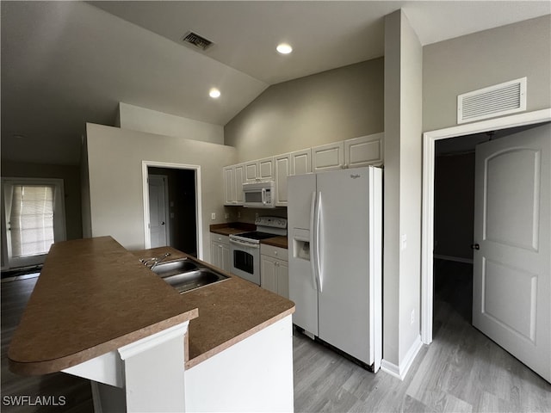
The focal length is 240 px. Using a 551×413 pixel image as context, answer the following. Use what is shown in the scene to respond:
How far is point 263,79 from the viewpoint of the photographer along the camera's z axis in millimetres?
3639

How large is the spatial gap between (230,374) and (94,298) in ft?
2.01

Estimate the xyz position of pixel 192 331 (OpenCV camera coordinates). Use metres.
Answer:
(-0.35, 0.53, 1.01)

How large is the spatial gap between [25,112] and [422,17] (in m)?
5.13

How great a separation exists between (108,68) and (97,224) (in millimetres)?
1996

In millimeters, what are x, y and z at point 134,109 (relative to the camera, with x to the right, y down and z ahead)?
(-2254, -1551, 3814)

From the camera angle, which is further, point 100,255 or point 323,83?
point 323,83

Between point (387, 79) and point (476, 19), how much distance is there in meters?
0.77

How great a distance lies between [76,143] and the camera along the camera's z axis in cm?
479

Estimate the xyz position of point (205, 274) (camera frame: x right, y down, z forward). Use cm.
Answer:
(-58, 56, 196)

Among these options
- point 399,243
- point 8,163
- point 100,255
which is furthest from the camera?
point 8,163

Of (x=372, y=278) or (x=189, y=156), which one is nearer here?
(x=372, y=278)

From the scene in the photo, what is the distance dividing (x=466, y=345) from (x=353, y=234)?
1.69 m

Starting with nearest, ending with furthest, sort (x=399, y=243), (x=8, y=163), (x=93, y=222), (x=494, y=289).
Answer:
(x=399, y=243) < (x=494, y=289) < (x=93, y=222) < (x=8, y=163)

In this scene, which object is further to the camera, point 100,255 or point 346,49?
point 346,49

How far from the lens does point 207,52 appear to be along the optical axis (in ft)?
9.50

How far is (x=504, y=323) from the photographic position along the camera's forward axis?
7.36 feet

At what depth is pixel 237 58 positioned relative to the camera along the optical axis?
9.69 ft

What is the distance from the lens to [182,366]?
74cm

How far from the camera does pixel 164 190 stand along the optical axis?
19.3 ft

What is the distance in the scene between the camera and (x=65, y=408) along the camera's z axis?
173 centimetres

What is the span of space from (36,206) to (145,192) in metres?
4.11

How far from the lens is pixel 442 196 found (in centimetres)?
530
